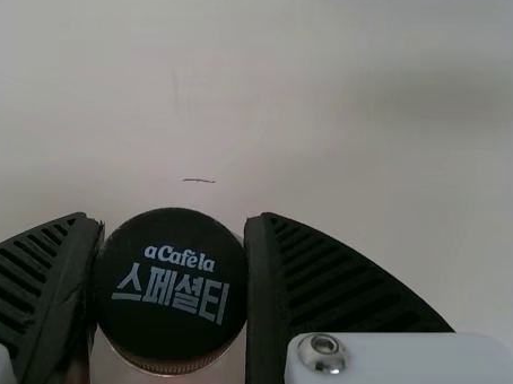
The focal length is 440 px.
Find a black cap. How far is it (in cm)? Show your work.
Position in the image: (172, 271)
Edges: (170, 208), (170, 373)
Apparent span = 373 - 208 = 165 px
True span ≈ 4.0 cm
Depth = focal length * true span / apparent span = 440 * 4.0 / 165 = 10.7 cm
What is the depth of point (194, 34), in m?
0.380
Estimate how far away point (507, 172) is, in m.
0.343
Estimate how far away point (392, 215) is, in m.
0.320
